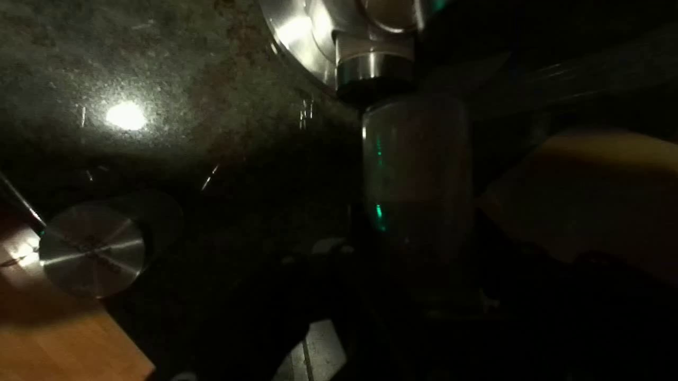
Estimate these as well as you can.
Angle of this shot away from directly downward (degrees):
12
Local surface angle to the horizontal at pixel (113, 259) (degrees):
3
